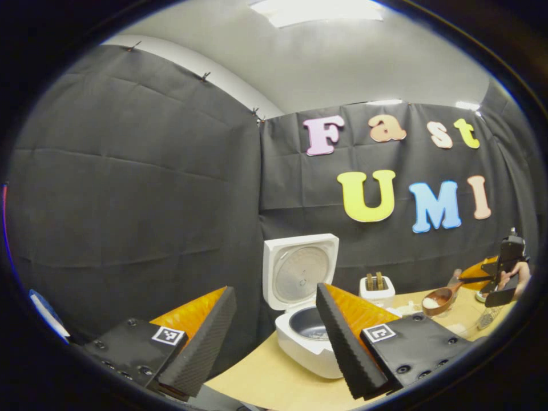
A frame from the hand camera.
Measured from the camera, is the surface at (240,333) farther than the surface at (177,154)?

Yes.

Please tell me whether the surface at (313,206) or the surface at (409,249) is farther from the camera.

The surface at (313,206).

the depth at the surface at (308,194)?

112.6 centimeters.

